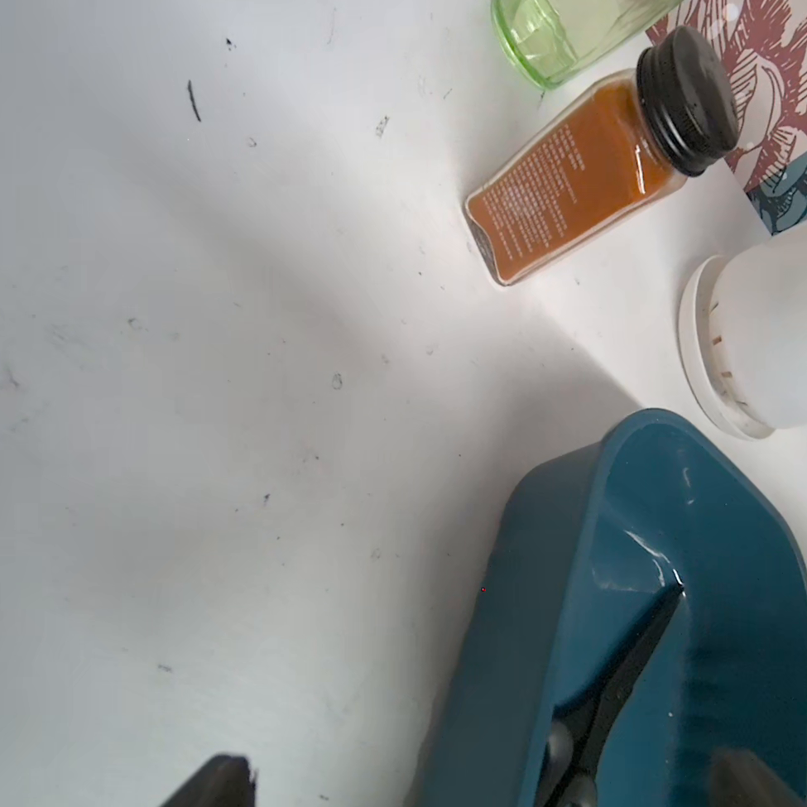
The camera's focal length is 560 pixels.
<question>Looking at the picture, what's the actual width of the orange spice bottle? In cm, please. No need to be exact.</question>
<answer>4cm</answer>
<question>how far is the orange spice bottle at (650, 127) from the large black-bladed scissors at (578, 733) in real life
In cm, please. No need to be exact.</question>
<answer>22cm</answer>
<question>What is the depth value of the orange spice bottle? In cm, please. No need to be exact.</question>
<answer>19cm</answer>
